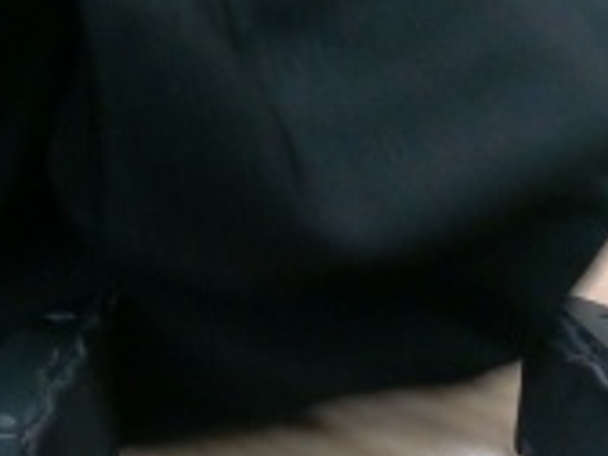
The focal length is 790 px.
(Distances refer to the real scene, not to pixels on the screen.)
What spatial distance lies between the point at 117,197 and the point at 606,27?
2.09 inches

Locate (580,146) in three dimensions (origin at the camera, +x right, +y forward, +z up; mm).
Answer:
(27, 79, 8)

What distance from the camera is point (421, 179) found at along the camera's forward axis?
0.254 feet

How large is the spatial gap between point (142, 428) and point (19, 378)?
3.9cm

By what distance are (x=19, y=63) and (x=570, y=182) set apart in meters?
0.06

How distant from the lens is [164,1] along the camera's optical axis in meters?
0.07

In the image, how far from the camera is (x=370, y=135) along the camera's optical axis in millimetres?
79

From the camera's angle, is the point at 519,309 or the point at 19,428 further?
the point at 519,309

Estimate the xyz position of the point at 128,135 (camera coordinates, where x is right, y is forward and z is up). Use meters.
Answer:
(-0.017, 0.074, 0.009)

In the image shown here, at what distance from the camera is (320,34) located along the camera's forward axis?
81 millimetres

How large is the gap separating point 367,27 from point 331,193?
0.02m

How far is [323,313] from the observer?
0.291 feet

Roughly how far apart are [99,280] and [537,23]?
54 millimetres

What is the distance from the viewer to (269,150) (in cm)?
7.5

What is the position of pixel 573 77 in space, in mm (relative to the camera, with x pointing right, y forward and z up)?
(26, 80, 14)

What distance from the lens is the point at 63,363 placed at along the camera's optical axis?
0.247 ft

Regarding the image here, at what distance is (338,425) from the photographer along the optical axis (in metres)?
0.12

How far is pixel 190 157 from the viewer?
7.4cm
